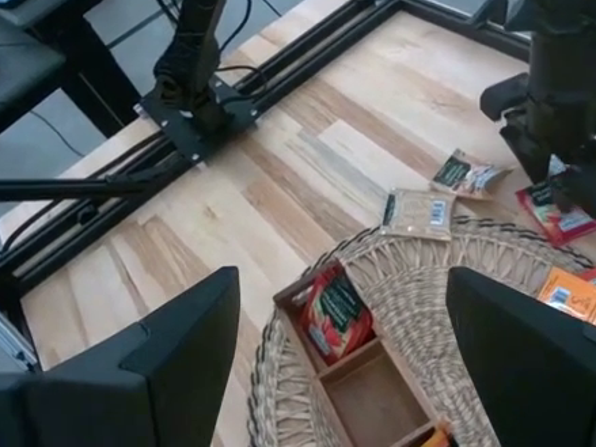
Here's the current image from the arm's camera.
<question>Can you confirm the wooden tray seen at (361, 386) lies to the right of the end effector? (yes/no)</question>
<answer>yes</answer>
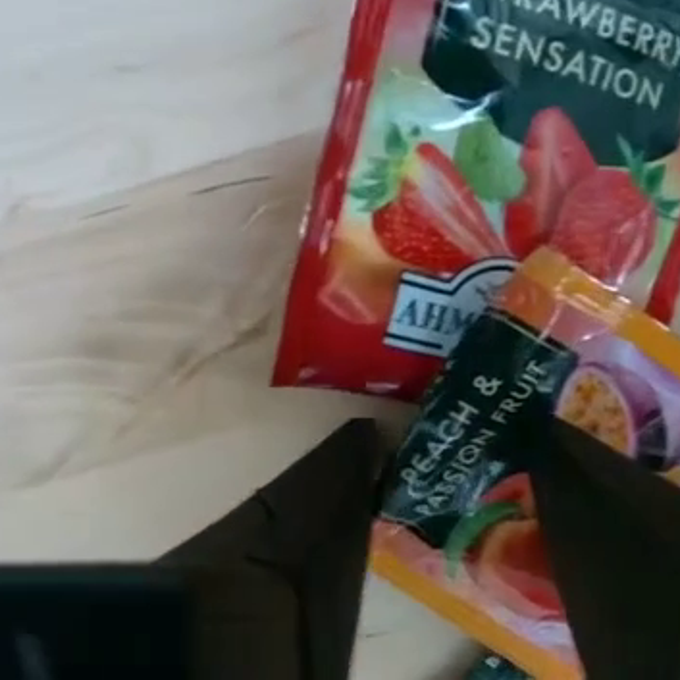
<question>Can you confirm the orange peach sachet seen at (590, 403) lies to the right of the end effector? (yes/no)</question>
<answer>yes</answer>
